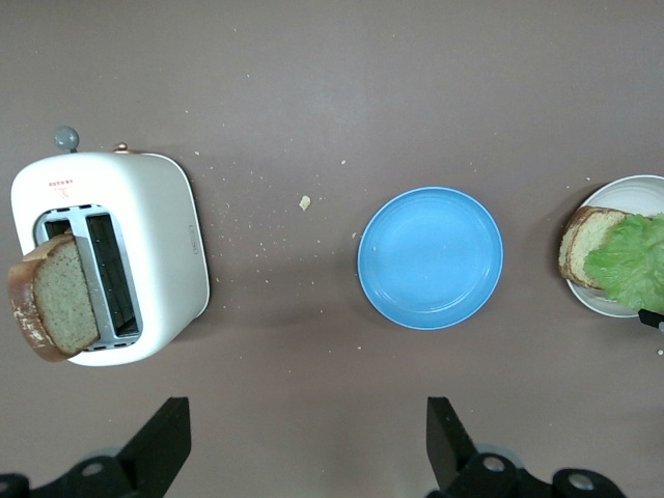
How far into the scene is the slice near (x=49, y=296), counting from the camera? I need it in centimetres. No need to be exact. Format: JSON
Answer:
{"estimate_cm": 35}
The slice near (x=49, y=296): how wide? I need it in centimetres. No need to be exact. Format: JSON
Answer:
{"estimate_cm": 8}
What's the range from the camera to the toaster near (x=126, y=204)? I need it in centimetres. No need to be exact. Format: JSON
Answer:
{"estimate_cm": 39}
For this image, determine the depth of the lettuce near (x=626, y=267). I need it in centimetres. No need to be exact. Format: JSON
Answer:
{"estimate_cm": 50}
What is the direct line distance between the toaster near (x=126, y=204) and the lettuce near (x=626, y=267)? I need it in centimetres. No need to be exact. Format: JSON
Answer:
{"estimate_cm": 59}
